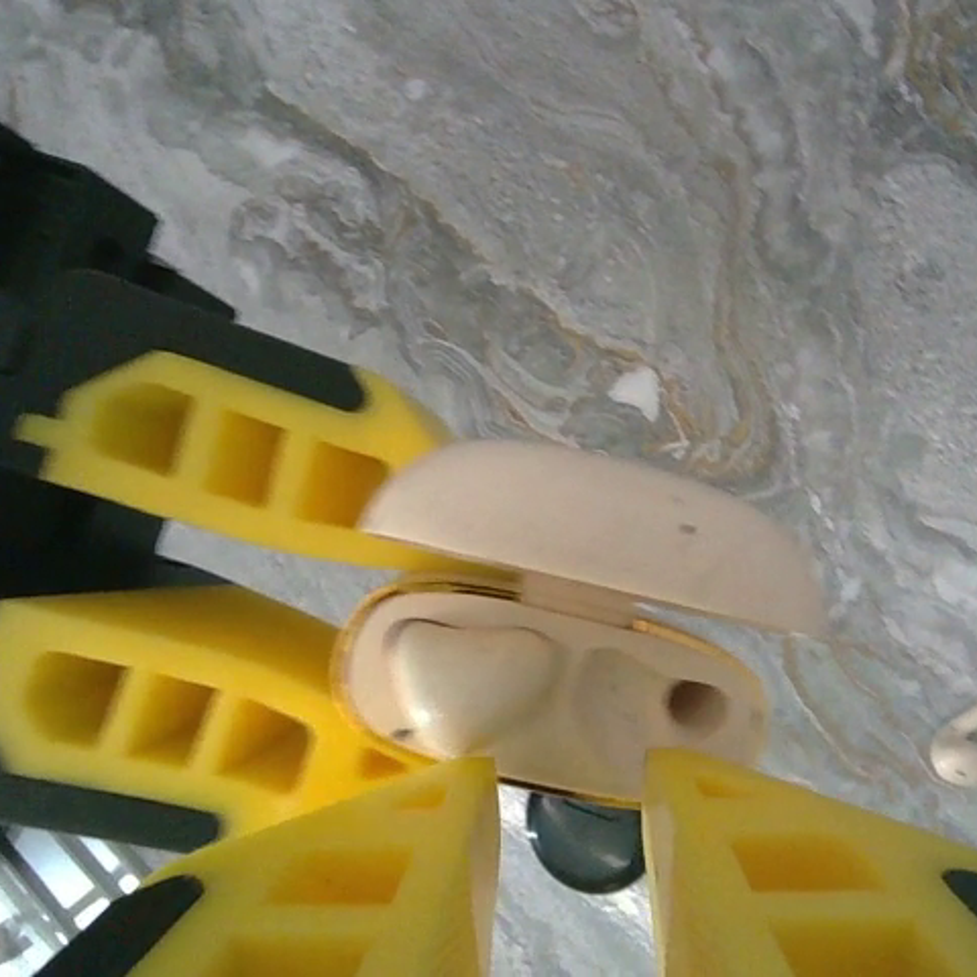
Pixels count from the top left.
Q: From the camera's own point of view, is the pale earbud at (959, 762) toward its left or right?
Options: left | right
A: right
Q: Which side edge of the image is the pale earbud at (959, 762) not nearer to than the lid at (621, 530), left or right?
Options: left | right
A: left
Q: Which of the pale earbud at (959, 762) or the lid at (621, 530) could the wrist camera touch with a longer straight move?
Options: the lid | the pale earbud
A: the pale earbud
